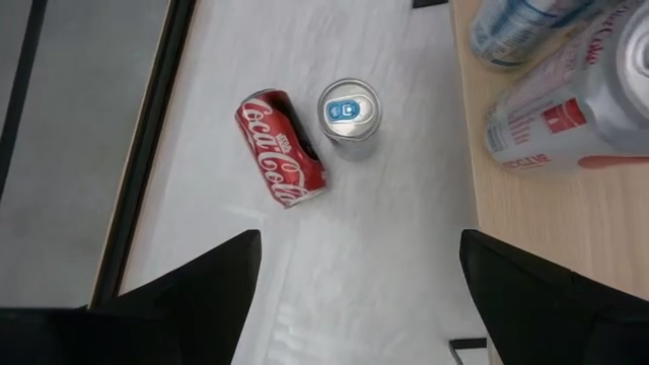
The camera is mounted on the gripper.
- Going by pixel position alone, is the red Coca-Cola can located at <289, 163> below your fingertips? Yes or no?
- No
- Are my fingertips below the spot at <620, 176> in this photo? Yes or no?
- Yes
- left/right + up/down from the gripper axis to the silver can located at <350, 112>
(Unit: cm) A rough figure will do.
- 1 cm to the right, 2 cm up
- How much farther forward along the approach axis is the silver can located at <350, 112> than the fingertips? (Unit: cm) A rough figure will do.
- 17 cm
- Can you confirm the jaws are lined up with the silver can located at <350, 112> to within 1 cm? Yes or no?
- No
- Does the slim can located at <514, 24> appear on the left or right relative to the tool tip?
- Right
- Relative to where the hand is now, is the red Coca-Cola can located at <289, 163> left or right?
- Left
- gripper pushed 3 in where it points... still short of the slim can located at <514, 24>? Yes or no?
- Yes
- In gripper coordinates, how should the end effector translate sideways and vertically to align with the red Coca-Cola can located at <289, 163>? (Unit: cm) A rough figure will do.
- 5 cm to the left, 4 cm down
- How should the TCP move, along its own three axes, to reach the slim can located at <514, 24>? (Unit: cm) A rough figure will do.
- 9 cm to the right, 8 cm up, 10 cm forward
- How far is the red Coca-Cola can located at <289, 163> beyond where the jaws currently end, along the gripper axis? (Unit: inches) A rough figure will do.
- 9 in
